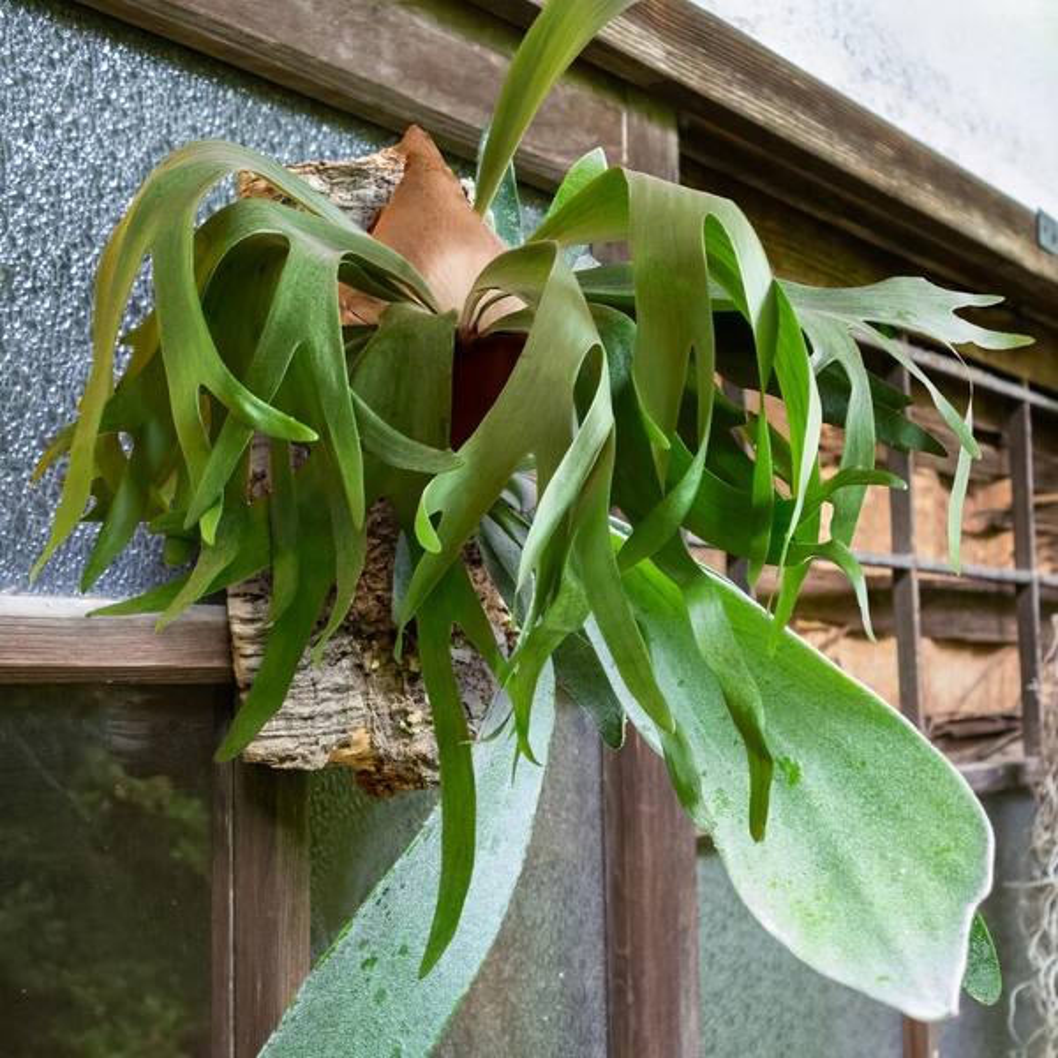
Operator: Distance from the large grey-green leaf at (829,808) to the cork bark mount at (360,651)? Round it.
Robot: ~0.4m
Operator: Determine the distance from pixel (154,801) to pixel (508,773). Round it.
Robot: ~0.3m
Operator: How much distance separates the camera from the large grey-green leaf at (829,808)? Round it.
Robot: ~1.5m
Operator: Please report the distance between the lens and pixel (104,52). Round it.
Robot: ~1.7m
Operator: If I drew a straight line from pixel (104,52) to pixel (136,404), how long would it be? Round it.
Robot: ~0.4m
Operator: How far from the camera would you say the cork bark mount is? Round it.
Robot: ~1.6m
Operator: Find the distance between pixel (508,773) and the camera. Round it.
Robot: ~1.6m
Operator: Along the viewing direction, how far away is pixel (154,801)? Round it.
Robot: ~1.7m
